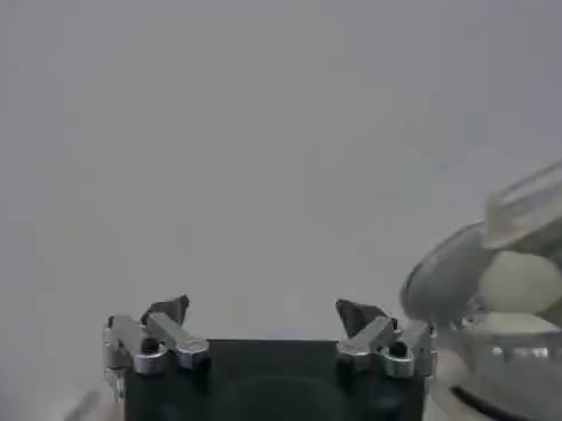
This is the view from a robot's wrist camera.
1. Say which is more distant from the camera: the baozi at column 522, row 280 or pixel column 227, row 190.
Pixel column 227, row 190
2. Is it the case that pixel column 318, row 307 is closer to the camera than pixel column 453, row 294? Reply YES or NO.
NO
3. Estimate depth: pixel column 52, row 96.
0.652m
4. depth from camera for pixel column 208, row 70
0.649m
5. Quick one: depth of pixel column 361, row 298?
0.676m
